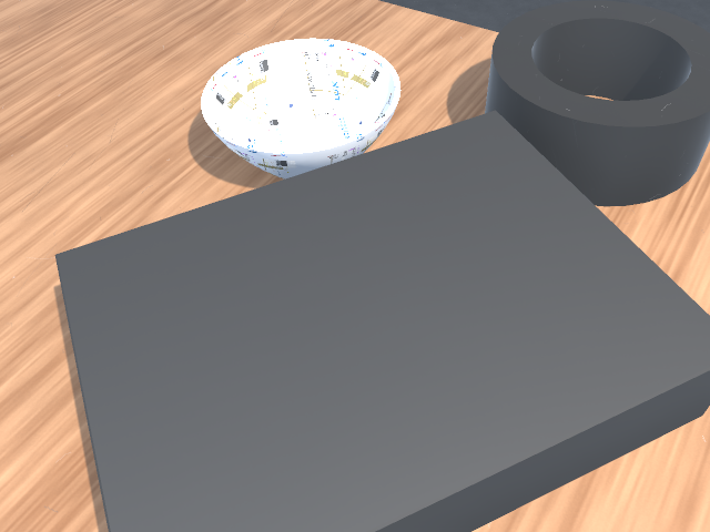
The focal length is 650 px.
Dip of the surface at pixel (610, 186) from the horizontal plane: 90°
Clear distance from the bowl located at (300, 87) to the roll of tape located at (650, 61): 1.8 inches
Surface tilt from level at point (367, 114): 54°
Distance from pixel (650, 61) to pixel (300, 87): 7.6 inches
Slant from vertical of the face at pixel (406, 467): 90°
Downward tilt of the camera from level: 48°
